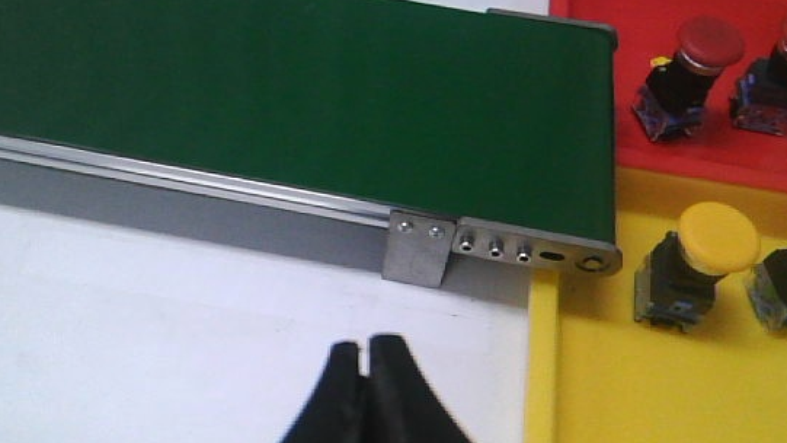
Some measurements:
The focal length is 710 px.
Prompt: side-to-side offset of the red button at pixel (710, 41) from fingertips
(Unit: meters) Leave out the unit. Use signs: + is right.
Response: 0.195

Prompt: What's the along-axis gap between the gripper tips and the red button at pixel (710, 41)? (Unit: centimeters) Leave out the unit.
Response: 32.4

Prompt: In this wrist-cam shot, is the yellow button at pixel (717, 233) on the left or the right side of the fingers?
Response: right

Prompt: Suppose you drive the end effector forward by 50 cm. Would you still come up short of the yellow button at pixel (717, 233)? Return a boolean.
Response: False

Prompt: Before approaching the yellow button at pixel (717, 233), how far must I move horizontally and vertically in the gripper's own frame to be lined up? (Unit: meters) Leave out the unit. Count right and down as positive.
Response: [0.164, 0.064]

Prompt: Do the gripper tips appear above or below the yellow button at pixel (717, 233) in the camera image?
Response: Below

